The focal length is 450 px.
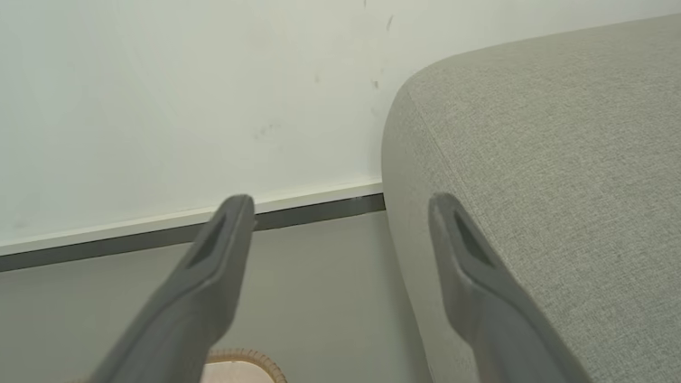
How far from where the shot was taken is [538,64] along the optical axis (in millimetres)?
442

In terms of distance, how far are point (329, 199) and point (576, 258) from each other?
57.5 centimetres

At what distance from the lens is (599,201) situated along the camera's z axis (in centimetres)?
27.9

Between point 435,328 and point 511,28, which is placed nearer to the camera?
point 435,328

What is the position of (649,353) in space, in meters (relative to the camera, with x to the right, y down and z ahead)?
(0.152, 0.080, 0.206)

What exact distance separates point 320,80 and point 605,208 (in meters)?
0.507

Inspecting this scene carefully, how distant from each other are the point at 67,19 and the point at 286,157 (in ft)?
1.237

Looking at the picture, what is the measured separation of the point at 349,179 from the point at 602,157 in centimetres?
52.5

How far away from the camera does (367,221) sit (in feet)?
2.723

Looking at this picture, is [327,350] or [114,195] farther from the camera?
[114,195]

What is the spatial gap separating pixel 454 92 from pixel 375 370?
379 mm

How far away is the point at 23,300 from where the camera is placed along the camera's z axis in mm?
825

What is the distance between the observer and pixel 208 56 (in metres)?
0.673

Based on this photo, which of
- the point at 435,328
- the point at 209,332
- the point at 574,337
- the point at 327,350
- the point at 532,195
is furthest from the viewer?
the point at 327,350

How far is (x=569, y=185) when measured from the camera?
29.8cm

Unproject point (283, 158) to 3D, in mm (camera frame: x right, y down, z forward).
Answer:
(-99, -58, 775)

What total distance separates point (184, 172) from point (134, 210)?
0.134m

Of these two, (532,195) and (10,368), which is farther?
(10,368)

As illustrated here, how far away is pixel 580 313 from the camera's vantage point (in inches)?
9.35

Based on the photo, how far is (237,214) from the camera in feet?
0.332

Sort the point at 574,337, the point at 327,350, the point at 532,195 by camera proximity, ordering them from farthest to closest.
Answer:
the point at 327,350 > the point at 532,195 > the point at 574,337

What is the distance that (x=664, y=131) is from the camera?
1.011 ft

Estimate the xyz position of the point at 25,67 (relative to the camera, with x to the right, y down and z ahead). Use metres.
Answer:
(-0.475, -0.188, 0.672)
